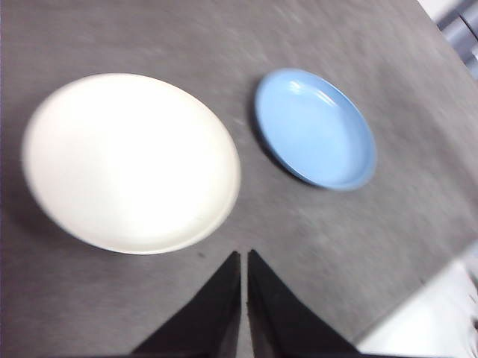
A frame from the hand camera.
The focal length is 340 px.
- Is the separation between the white plate at (131, 167) and the tool tip below 10 centimeters?
- no
- Give the distance from the end effector fingertips to the blue plate at (316, 132). A rough figure will do.
- 41 centimeters
